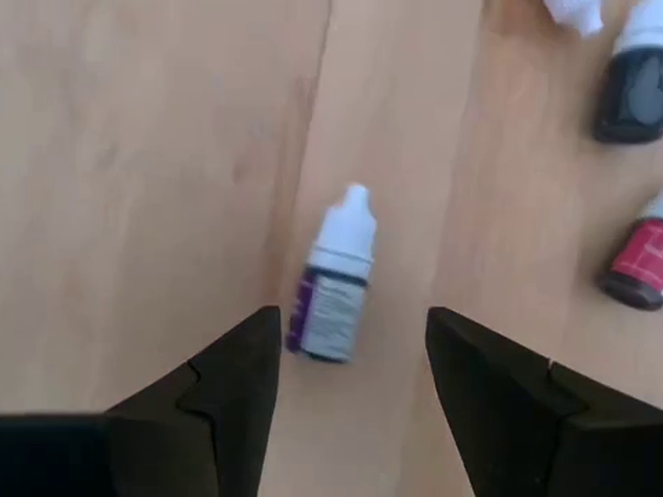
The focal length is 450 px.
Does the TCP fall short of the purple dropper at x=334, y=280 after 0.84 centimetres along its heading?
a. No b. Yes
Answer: b. Yes
